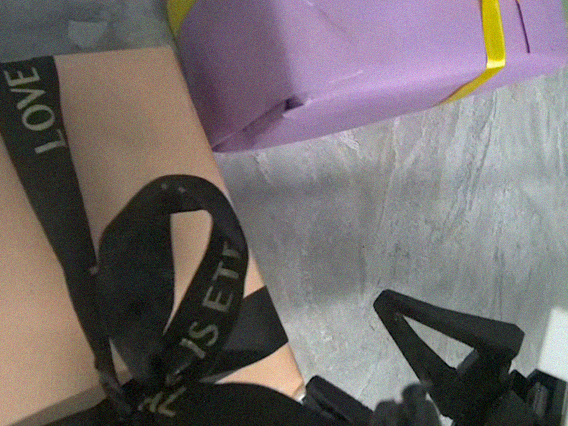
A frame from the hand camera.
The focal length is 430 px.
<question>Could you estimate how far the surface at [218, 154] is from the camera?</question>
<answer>I'd say 11.9 in.</answer>
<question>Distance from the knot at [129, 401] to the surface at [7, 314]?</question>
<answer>approx 2.2 in</answer>
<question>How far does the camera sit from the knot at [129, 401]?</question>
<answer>Estimated at 7.0 in.</answer>
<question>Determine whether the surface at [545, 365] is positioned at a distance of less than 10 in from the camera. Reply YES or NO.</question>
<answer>YES.</answer>
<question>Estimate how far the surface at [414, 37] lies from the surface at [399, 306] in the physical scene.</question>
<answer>approx 5.6 in</answer>
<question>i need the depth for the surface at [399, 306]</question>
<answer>It's roughly 9.9 in from the lens.</answer>
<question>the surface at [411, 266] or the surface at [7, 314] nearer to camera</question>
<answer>the surface at [7, 314]</answer>
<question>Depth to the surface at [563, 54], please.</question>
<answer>10.4 in from the camera.</answer>
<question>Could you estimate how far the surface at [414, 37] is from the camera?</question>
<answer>Maybe 8.0 in.</answer>
